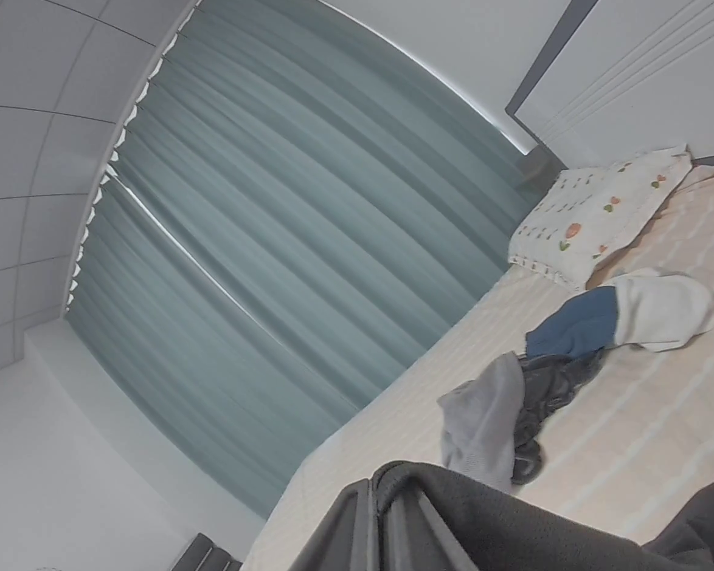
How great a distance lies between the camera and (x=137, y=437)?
2.195 metres

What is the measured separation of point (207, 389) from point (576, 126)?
255.3 centimetres

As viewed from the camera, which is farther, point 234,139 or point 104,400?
point 104,400

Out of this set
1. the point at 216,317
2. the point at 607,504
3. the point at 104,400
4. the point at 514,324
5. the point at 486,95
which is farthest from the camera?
the point at 104,400

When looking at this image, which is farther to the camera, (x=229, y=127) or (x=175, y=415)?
(x=175, y=415)

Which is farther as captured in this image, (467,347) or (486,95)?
(486,95)

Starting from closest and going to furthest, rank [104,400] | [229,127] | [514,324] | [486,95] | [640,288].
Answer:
[640,288], [514,324], [486,95], [229,127], [104,400]

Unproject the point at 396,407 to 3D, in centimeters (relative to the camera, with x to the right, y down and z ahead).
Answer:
(14.7, 45.7, 112.5)

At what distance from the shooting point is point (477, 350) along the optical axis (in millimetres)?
909

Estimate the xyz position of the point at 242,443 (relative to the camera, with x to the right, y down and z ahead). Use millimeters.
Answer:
(-892, 1196, 2165)

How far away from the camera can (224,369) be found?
205.6 centimetres

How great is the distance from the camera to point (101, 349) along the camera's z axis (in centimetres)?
238.3

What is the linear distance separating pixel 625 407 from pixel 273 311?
1782mm

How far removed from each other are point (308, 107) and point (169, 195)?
1072mm

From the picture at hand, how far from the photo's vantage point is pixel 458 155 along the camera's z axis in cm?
149.1

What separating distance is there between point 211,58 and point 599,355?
7.726 ft

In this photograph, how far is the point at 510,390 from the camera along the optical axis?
1.452ft

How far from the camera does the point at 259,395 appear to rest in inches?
79.80

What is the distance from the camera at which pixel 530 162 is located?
51.31 inches

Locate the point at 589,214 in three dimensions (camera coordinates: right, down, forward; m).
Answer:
(0.546, -0.182, 0.634)

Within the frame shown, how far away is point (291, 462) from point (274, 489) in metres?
0.400

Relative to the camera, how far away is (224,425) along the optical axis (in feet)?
7.125

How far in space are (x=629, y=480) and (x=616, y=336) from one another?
0.201 metres
